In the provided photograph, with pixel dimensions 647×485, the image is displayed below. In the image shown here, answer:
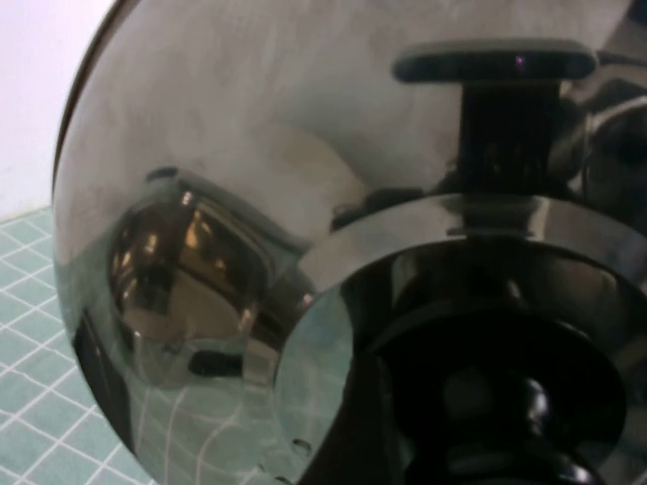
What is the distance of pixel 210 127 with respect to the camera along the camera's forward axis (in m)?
0.13

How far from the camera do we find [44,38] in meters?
0.66

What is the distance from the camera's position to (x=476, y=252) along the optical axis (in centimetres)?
11.4

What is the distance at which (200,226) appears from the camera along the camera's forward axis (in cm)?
13.3

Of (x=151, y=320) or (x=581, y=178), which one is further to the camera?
(x=151, y=320)

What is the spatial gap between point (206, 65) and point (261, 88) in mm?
13

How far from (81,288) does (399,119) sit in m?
0.09

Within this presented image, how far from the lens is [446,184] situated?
11.5 centimetres

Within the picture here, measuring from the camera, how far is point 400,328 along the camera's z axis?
119mm

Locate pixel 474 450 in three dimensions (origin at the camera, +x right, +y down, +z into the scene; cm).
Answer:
(2.5, 3.2, 9.9)

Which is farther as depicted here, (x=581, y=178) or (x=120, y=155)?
(x=120, y=155)

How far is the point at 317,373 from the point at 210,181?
1.86 inches

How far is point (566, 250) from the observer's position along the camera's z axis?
11.0 centimetres

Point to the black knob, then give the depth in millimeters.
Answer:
[495, 405], 110 millimeters

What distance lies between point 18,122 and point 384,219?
69.5 cm

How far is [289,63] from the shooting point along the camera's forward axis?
0.398 ft

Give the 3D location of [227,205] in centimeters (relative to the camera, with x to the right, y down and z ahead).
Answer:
(-2.0, -1.0, 13.1)
